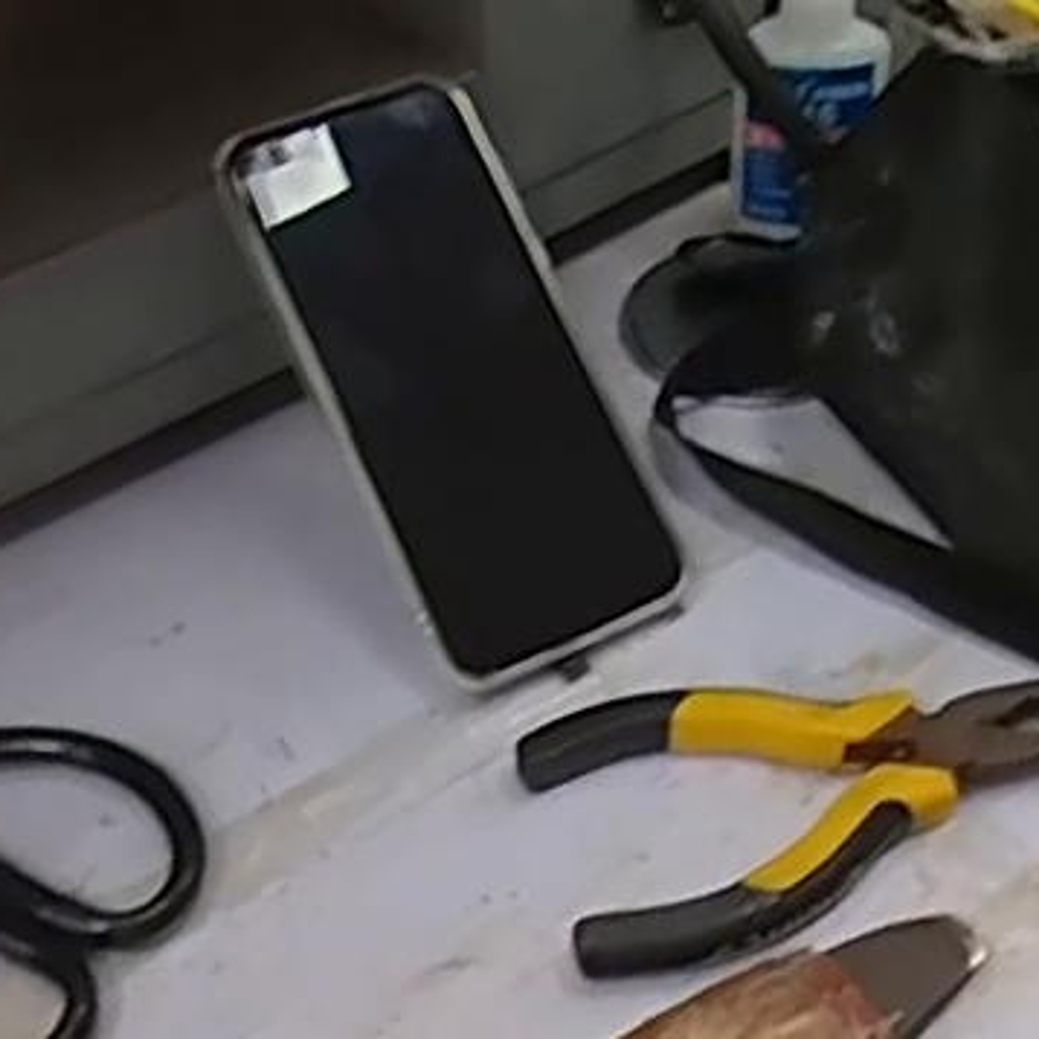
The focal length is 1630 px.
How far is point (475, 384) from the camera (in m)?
0.43
